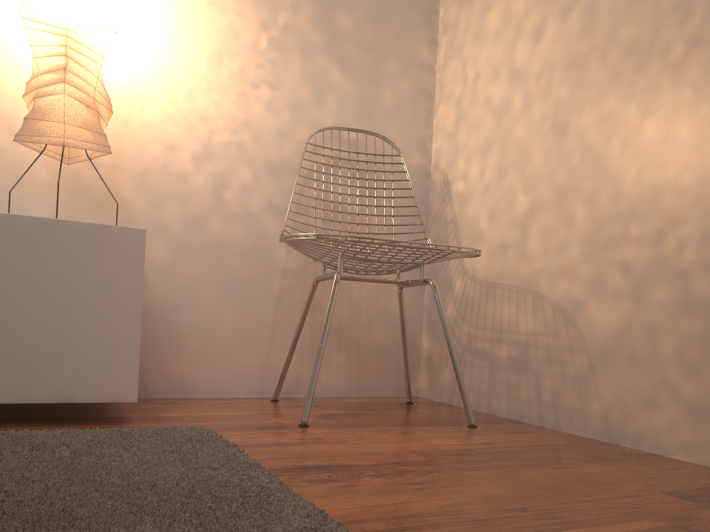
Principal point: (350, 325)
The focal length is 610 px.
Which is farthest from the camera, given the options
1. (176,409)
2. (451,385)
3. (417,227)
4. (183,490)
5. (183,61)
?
(417,227)

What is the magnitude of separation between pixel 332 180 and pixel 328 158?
134 mm

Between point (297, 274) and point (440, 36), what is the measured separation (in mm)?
1033

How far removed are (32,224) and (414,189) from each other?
51.9 inches

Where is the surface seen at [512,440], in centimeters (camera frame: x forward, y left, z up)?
(143, -38, -27)

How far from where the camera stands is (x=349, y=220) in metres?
1.96

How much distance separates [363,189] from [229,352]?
2.38 feet

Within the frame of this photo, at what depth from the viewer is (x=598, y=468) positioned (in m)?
1.18

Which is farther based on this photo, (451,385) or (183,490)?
(451,385)

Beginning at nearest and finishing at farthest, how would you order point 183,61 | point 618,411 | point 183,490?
point 183,490
point 618,411
point 183,61

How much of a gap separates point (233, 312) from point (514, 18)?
124 cm

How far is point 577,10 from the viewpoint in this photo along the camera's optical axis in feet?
5.33

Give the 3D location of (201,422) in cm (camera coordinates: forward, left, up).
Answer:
(146, 35, -23)

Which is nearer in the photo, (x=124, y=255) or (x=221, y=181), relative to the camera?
(x=124, y=255)

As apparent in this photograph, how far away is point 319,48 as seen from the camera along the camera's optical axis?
2.03 metres

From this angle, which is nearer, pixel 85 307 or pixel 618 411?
pixel 85 307

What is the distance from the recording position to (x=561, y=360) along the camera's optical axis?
63.7 inches

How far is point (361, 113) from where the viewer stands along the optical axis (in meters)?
2.10

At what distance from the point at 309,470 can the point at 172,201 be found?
1.10 meters

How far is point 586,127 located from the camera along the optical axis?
1.58m

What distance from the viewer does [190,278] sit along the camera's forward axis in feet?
6.11

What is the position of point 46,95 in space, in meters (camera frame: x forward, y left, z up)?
(1.44, 0.71, 0.54)

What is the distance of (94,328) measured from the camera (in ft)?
4.35
